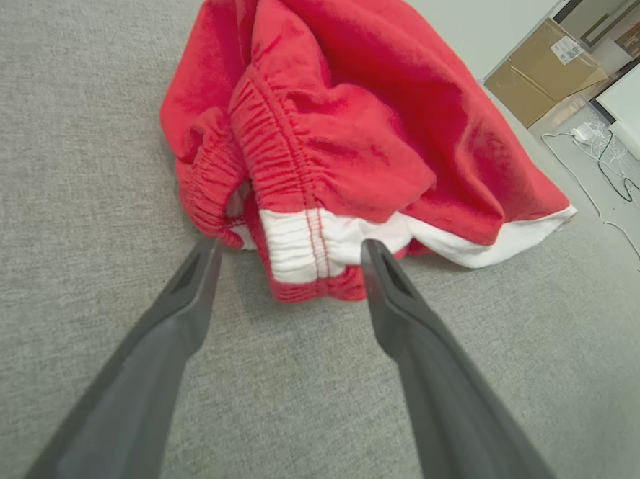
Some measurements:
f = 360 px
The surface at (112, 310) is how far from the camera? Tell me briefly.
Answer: Somewhere near 112 millimetres.
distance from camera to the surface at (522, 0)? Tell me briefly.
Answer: Around 864 millimetres.
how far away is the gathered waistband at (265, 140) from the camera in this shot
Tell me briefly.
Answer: It's 108 millimetres away.
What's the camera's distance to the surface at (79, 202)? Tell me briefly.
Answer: 122 millimetres, roughly.
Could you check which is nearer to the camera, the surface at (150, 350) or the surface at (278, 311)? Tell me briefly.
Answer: Looks like the surface at (150, 350).
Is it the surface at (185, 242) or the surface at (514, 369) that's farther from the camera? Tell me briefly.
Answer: The more distant is the surface at (514, 369).
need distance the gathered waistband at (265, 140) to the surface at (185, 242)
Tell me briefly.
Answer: Around 57 millimetres, point to point.
